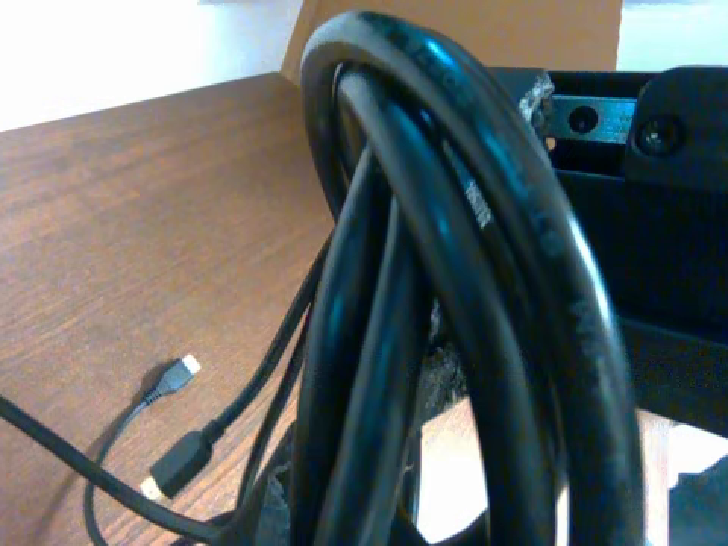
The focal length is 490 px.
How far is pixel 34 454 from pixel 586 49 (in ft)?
2.392

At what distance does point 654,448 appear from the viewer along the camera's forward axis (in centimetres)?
60.3

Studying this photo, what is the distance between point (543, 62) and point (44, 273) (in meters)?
0.646

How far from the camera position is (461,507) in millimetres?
439

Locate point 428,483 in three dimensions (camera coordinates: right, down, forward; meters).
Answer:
(0.057, 0.187, 0.440)

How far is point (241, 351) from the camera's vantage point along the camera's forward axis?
0.448 meters

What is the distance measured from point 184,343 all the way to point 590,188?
39.1cm

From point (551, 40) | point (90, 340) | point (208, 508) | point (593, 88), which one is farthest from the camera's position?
point (551, 40)

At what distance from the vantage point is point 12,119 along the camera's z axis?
0.497m

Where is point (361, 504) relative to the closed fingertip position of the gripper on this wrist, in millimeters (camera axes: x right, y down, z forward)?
(6, -9, -43)

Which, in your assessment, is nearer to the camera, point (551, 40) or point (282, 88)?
point (551, 40)

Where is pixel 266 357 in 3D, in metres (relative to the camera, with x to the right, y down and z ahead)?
(-0.088, 0.076, 0.439)

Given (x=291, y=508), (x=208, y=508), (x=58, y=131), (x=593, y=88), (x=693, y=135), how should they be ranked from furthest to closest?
(x=58, y=131)
(x=208, y=508)
(x=593, y=88)
(x=693, y=135)
(x=291, y=508)

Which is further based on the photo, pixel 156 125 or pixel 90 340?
pixel 156 125

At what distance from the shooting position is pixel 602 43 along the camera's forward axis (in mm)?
633

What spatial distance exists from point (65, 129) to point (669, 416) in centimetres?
62.1

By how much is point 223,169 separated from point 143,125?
0.114 meters

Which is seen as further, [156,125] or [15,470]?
[156,125]

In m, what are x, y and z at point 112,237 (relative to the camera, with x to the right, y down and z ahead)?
(-0.246, -0.035, 0.467)

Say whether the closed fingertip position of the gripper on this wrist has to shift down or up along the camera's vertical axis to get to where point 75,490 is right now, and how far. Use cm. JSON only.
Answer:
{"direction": "down", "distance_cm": 11.2}

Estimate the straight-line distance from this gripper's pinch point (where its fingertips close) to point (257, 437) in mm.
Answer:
325

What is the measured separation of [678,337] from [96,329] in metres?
0.413

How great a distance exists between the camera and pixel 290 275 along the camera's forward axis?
0.540 meters

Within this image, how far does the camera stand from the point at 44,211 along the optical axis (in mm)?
452

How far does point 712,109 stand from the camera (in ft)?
0.287

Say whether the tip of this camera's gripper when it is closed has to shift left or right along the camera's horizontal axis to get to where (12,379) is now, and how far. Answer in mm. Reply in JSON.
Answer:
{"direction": "left", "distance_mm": 251}

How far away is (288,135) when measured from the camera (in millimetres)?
734
